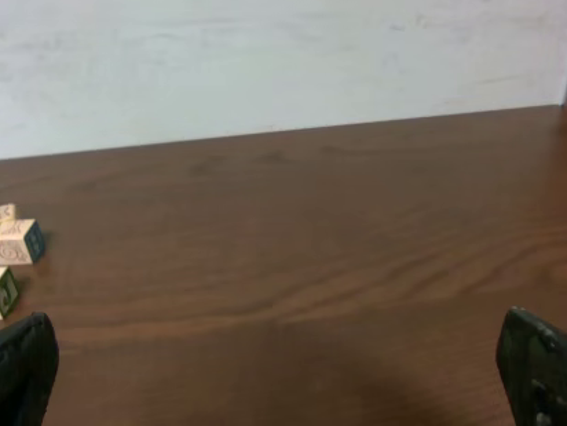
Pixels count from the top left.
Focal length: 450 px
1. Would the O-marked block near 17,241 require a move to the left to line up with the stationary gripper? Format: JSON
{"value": false}
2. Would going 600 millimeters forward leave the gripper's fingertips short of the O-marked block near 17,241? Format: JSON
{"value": false}
